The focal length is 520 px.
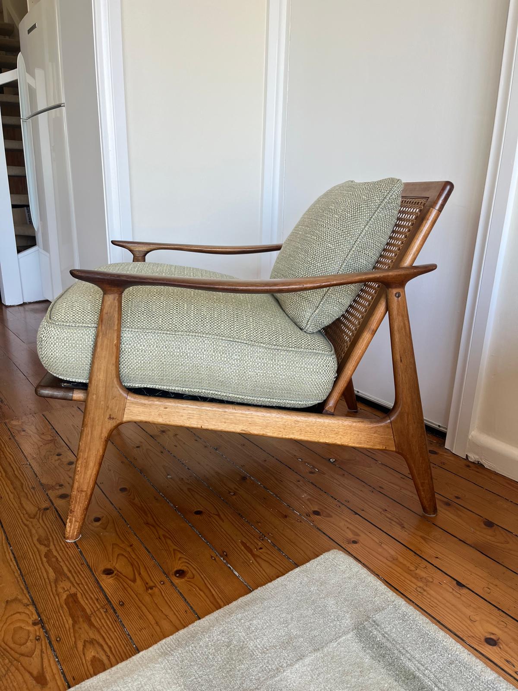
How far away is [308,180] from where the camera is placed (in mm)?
2156

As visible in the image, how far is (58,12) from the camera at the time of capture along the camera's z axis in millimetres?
2361

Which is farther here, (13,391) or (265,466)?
(13,391)

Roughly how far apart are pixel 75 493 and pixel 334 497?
0.66 metres

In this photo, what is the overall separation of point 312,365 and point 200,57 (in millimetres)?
1629

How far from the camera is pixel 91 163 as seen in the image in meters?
2.25

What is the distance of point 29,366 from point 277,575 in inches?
63.8

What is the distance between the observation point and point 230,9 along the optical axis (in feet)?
7.03

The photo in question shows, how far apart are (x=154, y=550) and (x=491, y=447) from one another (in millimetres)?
1019

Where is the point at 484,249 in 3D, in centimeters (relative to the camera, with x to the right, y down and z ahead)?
(64, -27, 148)

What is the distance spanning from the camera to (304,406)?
1181 millimetres

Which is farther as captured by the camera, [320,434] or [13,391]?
[13,391]

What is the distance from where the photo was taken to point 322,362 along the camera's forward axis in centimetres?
114

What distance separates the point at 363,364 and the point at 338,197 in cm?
83

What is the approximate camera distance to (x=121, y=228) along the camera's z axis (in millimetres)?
2172

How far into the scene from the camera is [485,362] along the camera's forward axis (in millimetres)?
1541

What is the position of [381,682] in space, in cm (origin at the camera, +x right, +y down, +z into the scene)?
(20, 55, 85)

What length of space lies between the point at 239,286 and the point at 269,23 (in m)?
1.70

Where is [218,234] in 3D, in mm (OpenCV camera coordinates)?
(-186, -505, 2369)

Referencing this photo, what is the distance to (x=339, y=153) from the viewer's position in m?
1.98

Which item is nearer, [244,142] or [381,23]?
[381,23]

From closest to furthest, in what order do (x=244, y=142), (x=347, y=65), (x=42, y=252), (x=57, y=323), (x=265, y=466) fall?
(x=57, y=323), (x=265, y=466), (x=347, y=65), (x=244, y=142), (x=42, y=252)

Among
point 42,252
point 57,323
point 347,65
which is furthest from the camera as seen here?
point 42,252
